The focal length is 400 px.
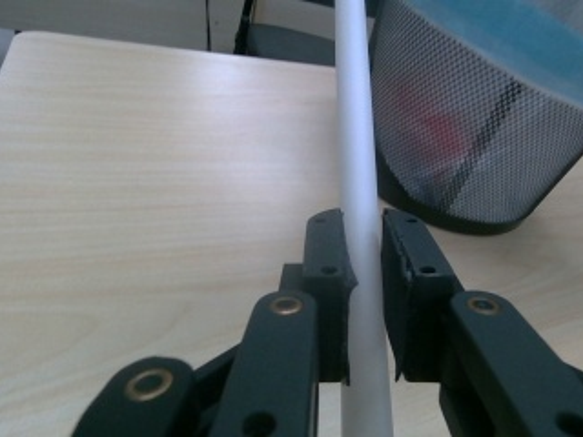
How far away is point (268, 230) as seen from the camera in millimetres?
270

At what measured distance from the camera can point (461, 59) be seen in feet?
0.758

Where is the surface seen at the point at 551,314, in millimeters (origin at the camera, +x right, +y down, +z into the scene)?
(186, 69, 267)

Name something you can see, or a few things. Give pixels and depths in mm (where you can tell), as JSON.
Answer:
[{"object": "white tube", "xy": [357, 164], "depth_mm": 116}, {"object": "mesh bin", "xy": [474, 137]}]

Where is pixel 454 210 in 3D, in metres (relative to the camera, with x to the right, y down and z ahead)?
(0.127, -0.006, 0.299)

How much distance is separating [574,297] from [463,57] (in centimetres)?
20.4

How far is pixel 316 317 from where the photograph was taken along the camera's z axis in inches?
2.68

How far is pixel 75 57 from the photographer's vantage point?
1.274 feet

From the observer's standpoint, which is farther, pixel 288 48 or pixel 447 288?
pixel 288 48

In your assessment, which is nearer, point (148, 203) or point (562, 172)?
point (148, 203)

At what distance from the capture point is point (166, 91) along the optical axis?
1.248ft

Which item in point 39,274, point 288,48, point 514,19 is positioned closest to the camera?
point 514,19

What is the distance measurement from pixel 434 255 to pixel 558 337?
239 mm

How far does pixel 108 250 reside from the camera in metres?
0.231

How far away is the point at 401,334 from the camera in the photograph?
0.080 m

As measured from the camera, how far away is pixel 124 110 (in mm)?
340

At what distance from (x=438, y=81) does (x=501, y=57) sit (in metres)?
0.053

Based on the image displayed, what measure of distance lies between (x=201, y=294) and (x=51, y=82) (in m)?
0.250
